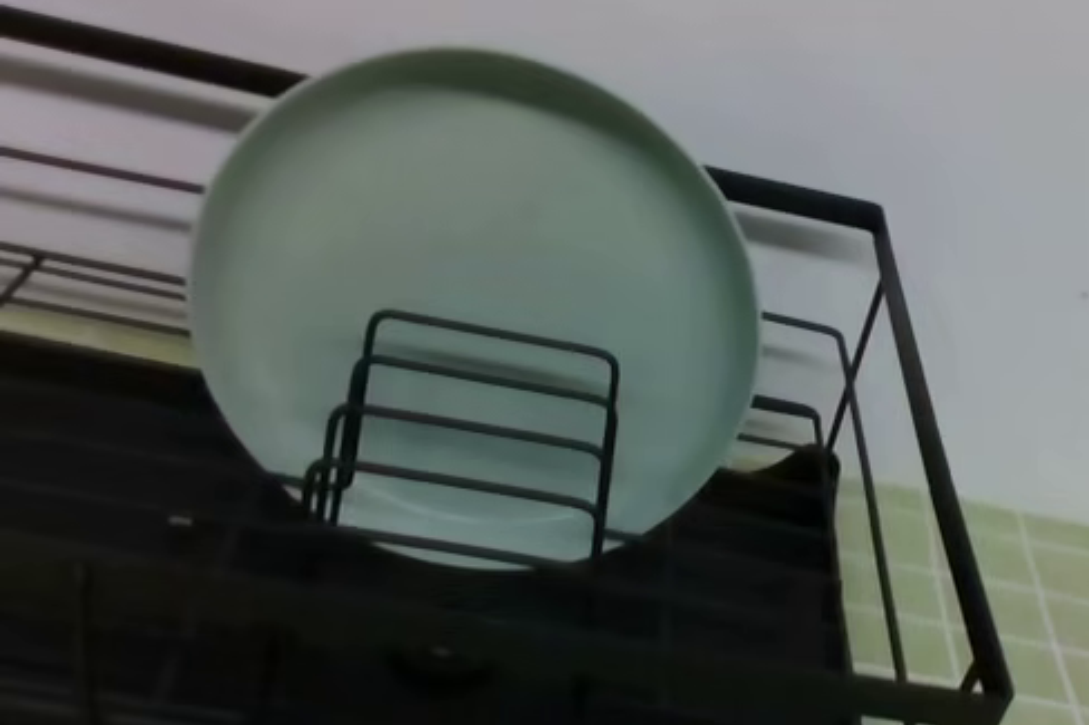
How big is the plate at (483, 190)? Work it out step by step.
Real span ≈ 20.7 cm
Edges: (193, 266), (756, 333)
Span in pixels = √((756 − 193)² + (333 − 266)²) = 567 px
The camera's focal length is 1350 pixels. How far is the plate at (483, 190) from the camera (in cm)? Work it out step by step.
Depth = focal length × real span / span in pixels = 1350 × 20.7 / 567 = 49.3 cm
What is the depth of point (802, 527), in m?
0.637
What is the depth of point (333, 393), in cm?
53.2
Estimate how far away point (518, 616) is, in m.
0.537
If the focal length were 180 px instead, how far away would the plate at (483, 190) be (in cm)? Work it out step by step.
Depth = focal length × real span / span in pixels = 180 × 20.7 / 567 = 6.6 cm
